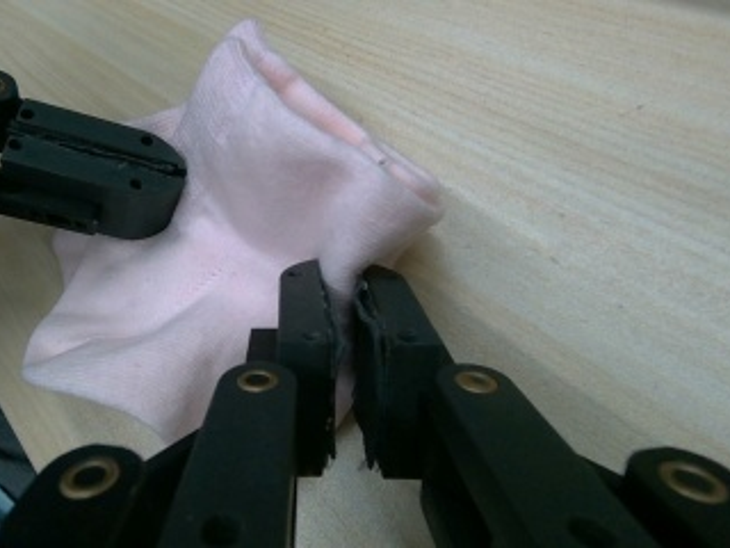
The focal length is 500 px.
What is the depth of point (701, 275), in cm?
9.4
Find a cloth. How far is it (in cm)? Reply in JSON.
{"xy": [304, 192], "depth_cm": 8.7}
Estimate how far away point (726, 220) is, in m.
0.10
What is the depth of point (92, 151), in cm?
11.8
